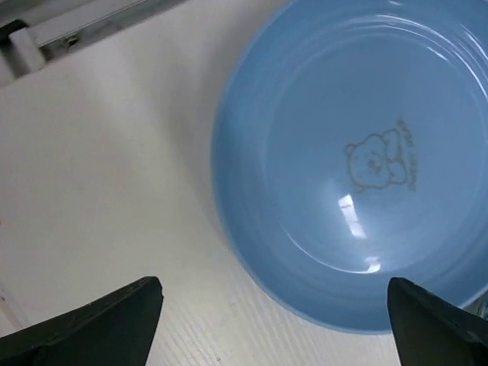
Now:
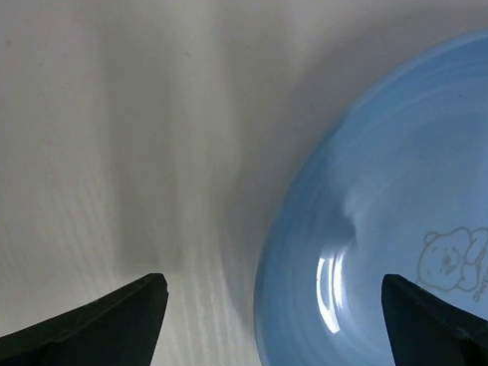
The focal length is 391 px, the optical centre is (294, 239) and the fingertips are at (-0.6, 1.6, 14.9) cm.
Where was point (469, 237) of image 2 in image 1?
[382, 140]
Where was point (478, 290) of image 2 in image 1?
[410, 180]
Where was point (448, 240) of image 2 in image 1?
[365, 147]
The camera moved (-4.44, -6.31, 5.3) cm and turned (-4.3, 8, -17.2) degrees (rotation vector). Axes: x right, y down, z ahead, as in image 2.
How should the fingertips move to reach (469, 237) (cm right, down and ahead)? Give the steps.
Same point in image 1: (382, 140)
Lens distortion: small
Without the rotation = (382, 140) rotated by (4.3, -8, 17.2) degrees = (357, 134)
Shift in x = 357 - 469 = -112 px
Pixels from centre = 357 - 294 = 63 px
Depth = (focal length × move right - pixels from centre × move ahead) / shift = (391 × (-4.44) - 63 × 5.3) / (-112) = (-1736.04 - 333.9) / (-112) = -2069.94 / (-112) = 18.5 cm
Right of the camera = (x - centre x) × depth / focal length = (469 - 294) × 18.5 / 391 = 8.3 cm
Down from the camera = (y - centre y) × depth / focal length = (237 - 239) × 18.5 / 391 = -0.1 cm
From the fingertips = (right, down, depth) - fingertips = (8.3, -0.1, 18.5) - (-0.6, 1.6, 14.9) = (8.9, -1.7, 3.6) cm
Would closing now pinch that exact spot? no
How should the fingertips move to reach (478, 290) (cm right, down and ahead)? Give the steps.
Same point in image 1: (410, 180)
Lens distortion: small
Without the rotation = (410, 180) rotated by (4.3, -8, 17.2) degrees = (370, 181)
Shift in y = 181 - 290 = -109 px
Pixels from centre = 181 - 239 = -58 px
Depth = (focal length × move down - pixels from centre × move ahead) / shift = (391 × (-6.31) - (-58) × 5.3) / (-109) = (-2467.21 - (-307.4)) / (-109) = -2159.81 / (-109) = 19.8 cm
Right of the camera = (x - centre x) × depth / focal length = (478 - 294) × 19.8 / 391 = 9.3 cm
Down from the camera = (y - centre y) × depth / focal length = (290 - 239) × 19.8 / 391 = 2.6 cm
From the fingertips = (right, down, depth) - fingertips = (9.3, 2.6, 19.8) - (-0.6, 1.6, 14.9) = (9.9, 1.0, 4.9) cm
Would closing now pinch that exact spot? no
